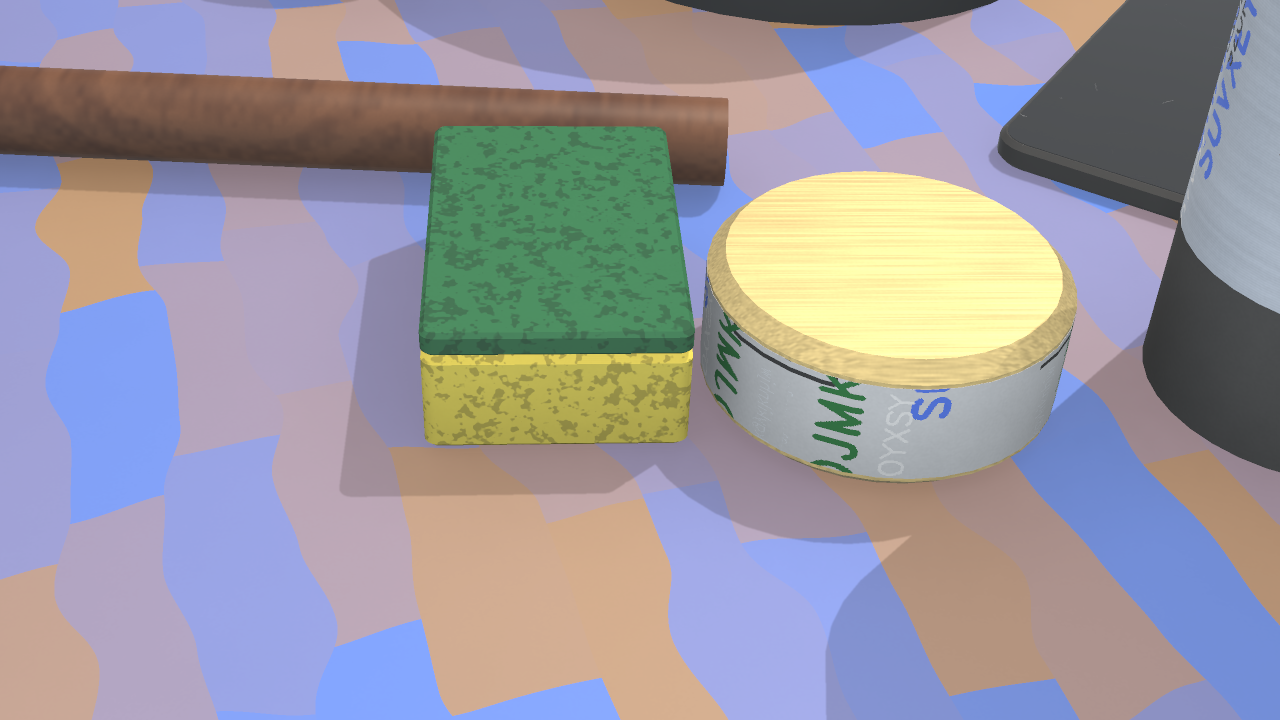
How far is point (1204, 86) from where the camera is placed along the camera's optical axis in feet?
1.642

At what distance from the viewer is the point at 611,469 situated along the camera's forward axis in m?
0.359

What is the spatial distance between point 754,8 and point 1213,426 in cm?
23.7

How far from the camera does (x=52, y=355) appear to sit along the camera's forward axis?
38.5 centimetres

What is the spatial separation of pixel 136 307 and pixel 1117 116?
0.945 feet

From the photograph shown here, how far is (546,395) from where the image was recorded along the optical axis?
0.354m

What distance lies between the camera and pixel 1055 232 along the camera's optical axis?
44.5 cm

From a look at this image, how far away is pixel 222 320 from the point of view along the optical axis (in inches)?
15.68

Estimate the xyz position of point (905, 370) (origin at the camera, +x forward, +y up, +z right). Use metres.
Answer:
(0.337, -0.002, 0.056)

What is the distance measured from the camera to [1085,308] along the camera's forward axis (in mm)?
416

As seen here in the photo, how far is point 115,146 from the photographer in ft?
1.456

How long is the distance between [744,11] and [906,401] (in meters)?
0.242

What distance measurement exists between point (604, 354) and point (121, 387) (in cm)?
11.7

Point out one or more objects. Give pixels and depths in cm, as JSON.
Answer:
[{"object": "can", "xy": [885, 326], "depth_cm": 34.7}]

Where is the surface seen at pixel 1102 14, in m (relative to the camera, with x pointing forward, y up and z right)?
(0.559, 0.120, 0.161)

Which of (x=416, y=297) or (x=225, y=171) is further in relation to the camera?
(x=225, y=171)

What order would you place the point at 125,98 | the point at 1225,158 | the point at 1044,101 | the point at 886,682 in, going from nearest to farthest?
the point at 886,682 < the point at 1225,158 < the point at 125,98 < the point at 1044,101
